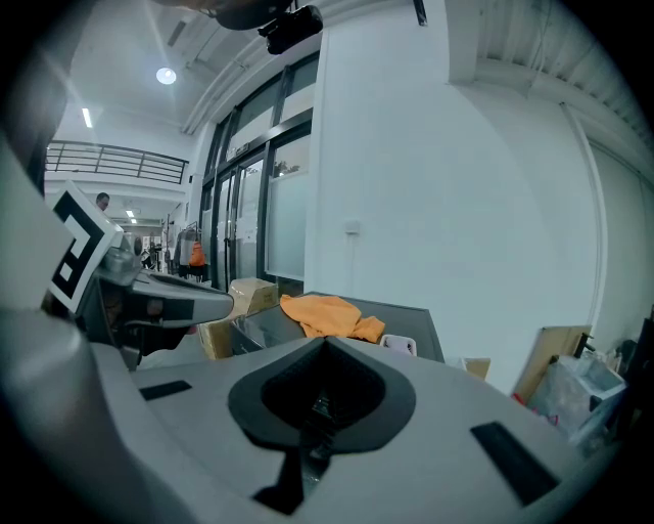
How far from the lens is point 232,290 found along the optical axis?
149.5 centimetres

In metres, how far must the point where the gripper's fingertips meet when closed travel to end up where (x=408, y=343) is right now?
0.32

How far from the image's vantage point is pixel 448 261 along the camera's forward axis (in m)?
0.73

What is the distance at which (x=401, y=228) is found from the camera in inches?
33.64

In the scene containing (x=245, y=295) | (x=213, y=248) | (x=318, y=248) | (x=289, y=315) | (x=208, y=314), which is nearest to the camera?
(x=208, y=314)

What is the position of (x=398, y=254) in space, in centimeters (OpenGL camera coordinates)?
(42.3, 4.1, -87.2)

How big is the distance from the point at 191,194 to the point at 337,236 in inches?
156.14

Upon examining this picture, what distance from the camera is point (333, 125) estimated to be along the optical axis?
101.3cm

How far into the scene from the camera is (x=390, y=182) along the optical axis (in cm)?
85.9

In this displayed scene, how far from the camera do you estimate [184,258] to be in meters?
2.49

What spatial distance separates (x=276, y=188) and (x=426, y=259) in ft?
5.91

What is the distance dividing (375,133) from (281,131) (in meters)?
1.42

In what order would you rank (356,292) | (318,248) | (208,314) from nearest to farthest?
(208,314) → (356,292) → (318,248)

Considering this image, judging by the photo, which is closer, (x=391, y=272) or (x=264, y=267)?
(x=391, y=272)

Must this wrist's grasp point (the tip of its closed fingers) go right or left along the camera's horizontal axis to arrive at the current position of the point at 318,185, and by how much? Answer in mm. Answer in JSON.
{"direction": "left", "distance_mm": 58}

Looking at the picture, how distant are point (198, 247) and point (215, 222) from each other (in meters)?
0.59

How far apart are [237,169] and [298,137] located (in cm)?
127.8

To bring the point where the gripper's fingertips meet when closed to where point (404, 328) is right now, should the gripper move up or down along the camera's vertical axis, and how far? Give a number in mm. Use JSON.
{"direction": "down", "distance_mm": 160}

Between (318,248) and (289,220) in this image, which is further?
(289,220)

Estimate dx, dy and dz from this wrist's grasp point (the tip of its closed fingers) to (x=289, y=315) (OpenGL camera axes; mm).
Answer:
(-122, -136, -404)

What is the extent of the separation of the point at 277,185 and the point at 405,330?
1.98 m

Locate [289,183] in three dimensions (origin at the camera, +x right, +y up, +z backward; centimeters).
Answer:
(-43.5, 90.6, -167.3)

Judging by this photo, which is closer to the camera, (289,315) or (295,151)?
(289,315)

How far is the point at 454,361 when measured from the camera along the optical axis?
0.65 m

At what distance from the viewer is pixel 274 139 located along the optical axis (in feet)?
5.64

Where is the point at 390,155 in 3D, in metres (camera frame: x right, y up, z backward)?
(0.410, 0.680, -0.836)

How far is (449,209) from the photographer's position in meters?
0.71
